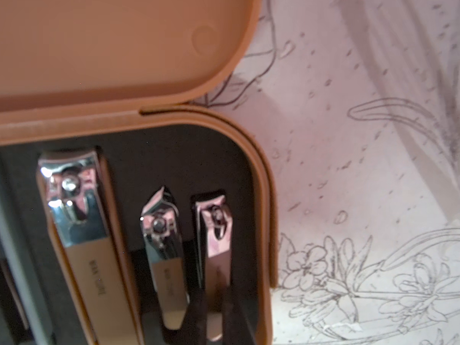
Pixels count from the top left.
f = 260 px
Question: how much up/down does the arm need to go, in the gripper's own frame, to face the small clipper at pixel (160, 223) straight on
(in cm) No need to be exact.
Answer: Up: 3 cm.

Question: What lateral offset separates the small clipper at pixel (160, 223) from the gripper's fingertips? (in cm) No need to be exact.
Answer: Left: 2 cm.

